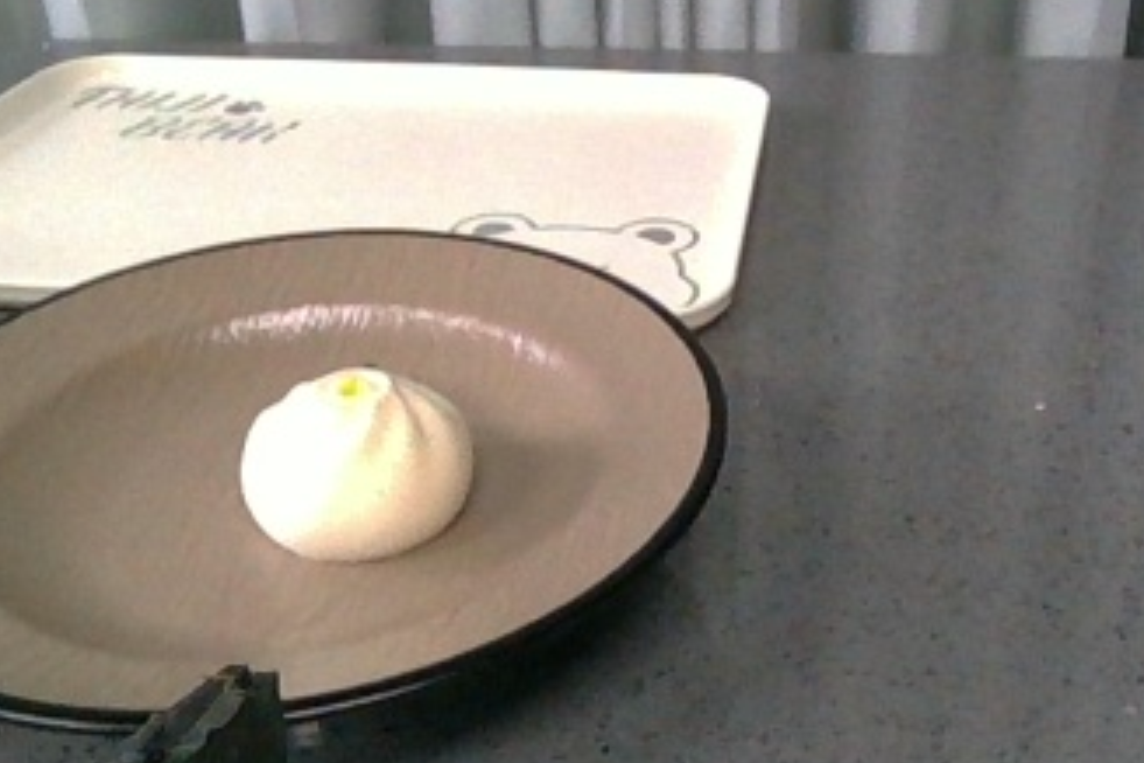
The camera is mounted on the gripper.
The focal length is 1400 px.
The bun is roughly 5.8 centimetres across.
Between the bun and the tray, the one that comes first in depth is the bun.
